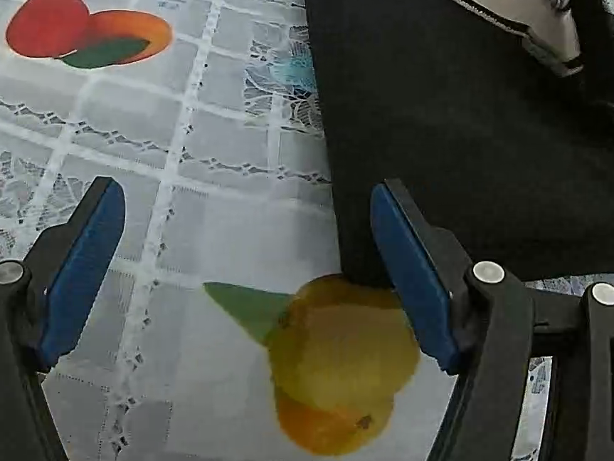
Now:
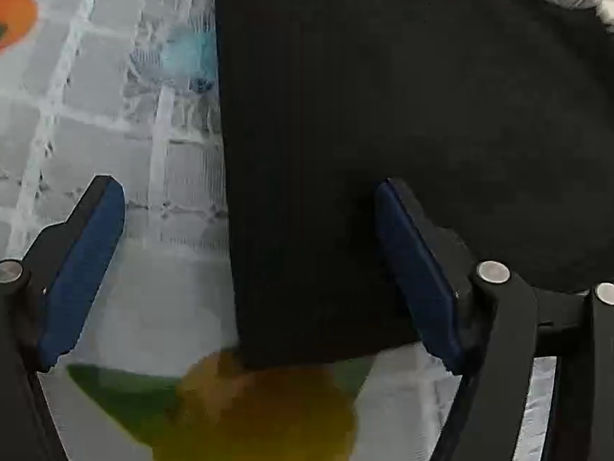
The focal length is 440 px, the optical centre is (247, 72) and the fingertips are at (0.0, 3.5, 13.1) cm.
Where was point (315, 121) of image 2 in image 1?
[388, 117]
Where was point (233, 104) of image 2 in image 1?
[328, 103]
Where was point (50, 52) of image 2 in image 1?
[185, 63]
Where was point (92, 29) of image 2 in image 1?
[215, 49]
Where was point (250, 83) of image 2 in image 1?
[340, 89]
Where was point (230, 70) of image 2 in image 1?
[326, 81]
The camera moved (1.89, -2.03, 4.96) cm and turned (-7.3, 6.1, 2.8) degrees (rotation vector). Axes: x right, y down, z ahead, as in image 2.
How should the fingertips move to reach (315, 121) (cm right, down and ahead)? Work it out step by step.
Same point in image 1: (388, 117)
Lens distortion: small
With the camera's turn undone = (388, 117) rotated by (7.3, -6.1, -2.8) degrees = (338, 55)
Shift in y = 55 - 121 = -66 px
Pixels from centre = 55 - 72 = -17 px
Depth = (focal length × move down - pixels from centre × move ahead) / shift = (440 × (-2.03) - (-17) × 4.96) / (-66) = (-893.2 - (-84.32)) / (-66) = -808.88 / (-66) = 12.3 cm
Right of the camera = (x - centre x) × depth / focal length = (315 - 247) × 12.3 / 440 = 1.9 cm
Down from the camera = (y - centre y) × depth / focal length = (121 - 72) × 12.3 / 440 = 1.4 cm
From the fingertips = (right, down, depth) - fingertips = (1.9, 1.4, 12.3) - (0.0, 3.5, 13.1) = (1.9, -2.1, -0.8) cm
Is that point where the fingertips would close? no
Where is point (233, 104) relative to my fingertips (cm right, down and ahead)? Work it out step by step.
Same point in image 1: (328, 103)
Lens distortion: small
With the camera's turn undone = (328, 103) rotated by (7.3, -6.1, -2.8) degrees = (280, 44)
Shift in y = 44 - 104 = -60 px
Pixels from centre = 44 - 72 = -28 px
Depth = (focal length × move down - pixels from centre × move ahead) / shift = (440 × (-2.03) - (-28) × 4.96) / (-60) = (-893.2 - (-138.88)) / (-60) = -754.32 / (-60) = 12.6 cm
Right of the camera = (x - centre x) × depth / focal length = (233 - 247) × 12.6 / 440 = -0.4 cm
Down from the camera = (y - centre y) × depth / focal length = (104 - 72) × 12.6 / 440 = 0.9 cm
From the fingertips = (right, down, depth) - fingertips = (-0.4, 0.9, 12.6) - (0.0, 3.5, 13.1) = (-0.4, -2.6, -0.5) cm
Is that point where the fingertips would close? no
